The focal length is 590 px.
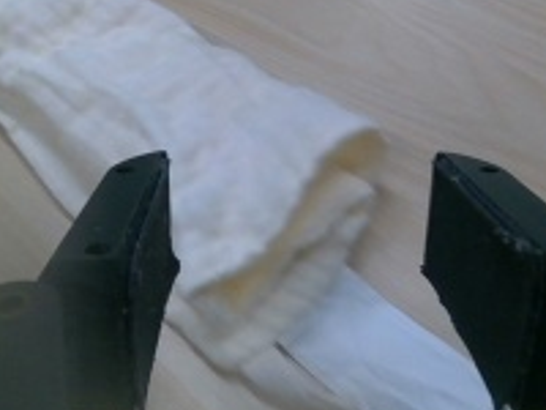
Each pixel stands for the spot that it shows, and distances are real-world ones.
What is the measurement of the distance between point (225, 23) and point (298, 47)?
0.036 metres

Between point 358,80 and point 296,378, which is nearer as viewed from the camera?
point 296,378

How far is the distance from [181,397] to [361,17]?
6.15 inches

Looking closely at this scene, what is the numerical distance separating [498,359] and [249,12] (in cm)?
19.5

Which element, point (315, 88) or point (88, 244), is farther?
point (315, 88)

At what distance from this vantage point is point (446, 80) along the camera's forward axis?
0.686 ft

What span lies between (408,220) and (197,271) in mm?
67

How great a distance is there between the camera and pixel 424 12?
0.230 m

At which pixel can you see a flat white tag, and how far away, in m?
(408, 381), 0.157 m

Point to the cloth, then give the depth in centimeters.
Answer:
[121, 94], 19.0 centimeters

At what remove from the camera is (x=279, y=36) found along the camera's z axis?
0.233 m

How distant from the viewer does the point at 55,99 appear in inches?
7.88

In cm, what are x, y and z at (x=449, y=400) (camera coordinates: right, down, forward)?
(4.4, 4.9, 15.4)

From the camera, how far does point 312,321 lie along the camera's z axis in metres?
0.170

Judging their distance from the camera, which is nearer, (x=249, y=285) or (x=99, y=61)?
(x=249, y=285)

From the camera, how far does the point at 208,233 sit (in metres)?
0.161

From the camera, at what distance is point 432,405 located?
0.504 ft

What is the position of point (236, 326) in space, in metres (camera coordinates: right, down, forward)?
(-0.010, 0.034, 0.167)

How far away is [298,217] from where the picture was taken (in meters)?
0.163
